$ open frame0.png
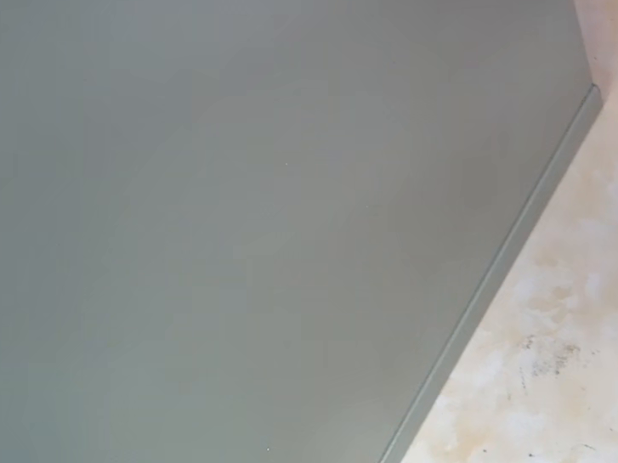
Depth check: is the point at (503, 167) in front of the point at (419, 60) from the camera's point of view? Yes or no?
No.
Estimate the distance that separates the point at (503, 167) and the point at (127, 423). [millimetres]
183 mm.
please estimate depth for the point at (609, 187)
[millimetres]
286 mm.
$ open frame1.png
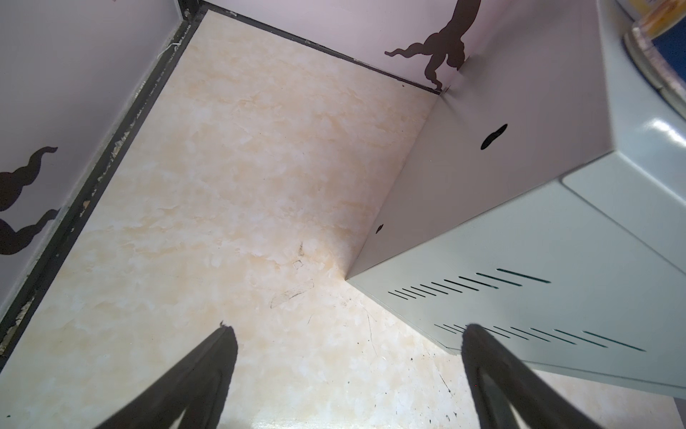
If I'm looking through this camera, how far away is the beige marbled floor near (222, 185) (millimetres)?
391 mm.
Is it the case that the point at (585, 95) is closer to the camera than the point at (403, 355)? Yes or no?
Yes.
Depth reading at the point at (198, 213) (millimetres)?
365 mm.
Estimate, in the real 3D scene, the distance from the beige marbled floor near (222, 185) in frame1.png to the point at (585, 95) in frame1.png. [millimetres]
421 mm.
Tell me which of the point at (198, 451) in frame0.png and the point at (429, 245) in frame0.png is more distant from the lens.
The point at (429, 245) in frame0.png.
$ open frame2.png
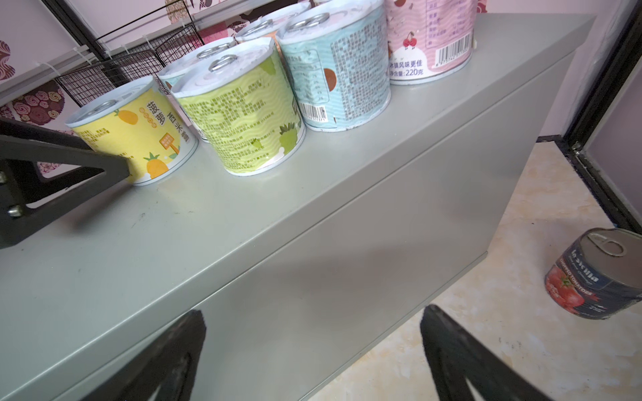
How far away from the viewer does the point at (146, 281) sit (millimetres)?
128 mm.
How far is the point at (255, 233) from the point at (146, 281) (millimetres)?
67 mm.
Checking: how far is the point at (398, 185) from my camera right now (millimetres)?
164 mm.
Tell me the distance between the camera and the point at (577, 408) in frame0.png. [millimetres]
261 mm.
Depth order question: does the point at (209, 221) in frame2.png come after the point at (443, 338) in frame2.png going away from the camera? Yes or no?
Yes.
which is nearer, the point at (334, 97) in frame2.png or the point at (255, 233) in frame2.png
The point at (255, 233) in frame2.png.
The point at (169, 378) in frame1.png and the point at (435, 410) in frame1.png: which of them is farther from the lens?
The point at (435, 410) in frame1.png.
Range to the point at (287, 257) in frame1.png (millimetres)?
379 mm.
